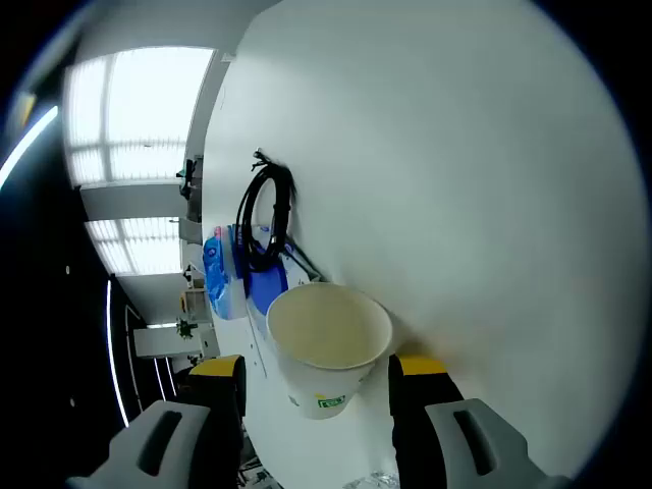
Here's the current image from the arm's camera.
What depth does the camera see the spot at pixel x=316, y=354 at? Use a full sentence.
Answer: The spot at pixel x=316, y=354 sits 0.096 m from the camera.
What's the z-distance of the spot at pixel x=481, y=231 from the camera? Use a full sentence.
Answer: The photo places the spot at pixel x=481, y=231 at a depth of 0.086 m.
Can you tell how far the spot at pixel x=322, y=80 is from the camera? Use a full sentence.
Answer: The z-distance from the camera to the spot at pixel x=322, y=80 is 0.180 m.
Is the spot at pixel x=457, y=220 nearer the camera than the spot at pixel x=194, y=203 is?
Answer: yes
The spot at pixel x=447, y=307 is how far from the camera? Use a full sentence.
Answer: From the look of it, the spot at pixel x=447, y=307 is 0.102 m from the camera.
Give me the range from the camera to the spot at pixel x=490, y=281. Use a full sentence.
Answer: From the viewpoint of this photo, the spot at pixel x=490, y=281 is 0.082 m away.
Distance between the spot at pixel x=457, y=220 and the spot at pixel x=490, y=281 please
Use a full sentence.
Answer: The distance separating the spot at pixel x=457, y=220 and the spot at pixel x=490, y=281 is roughly 0.036 m.
